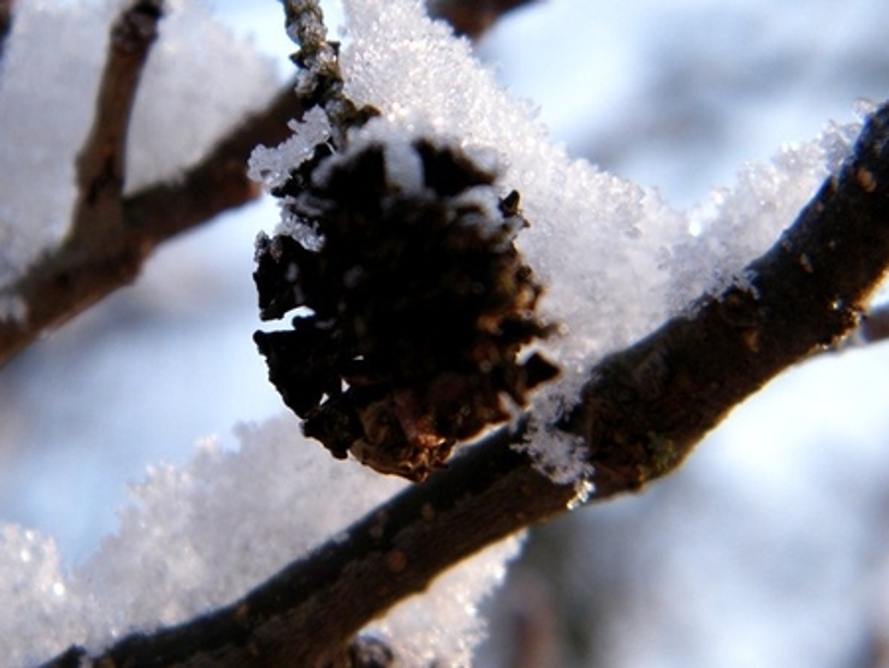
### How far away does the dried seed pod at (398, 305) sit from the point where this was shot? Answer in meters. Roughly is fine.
0.08 m.

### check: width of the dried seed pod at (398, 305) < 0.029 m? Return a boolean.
True

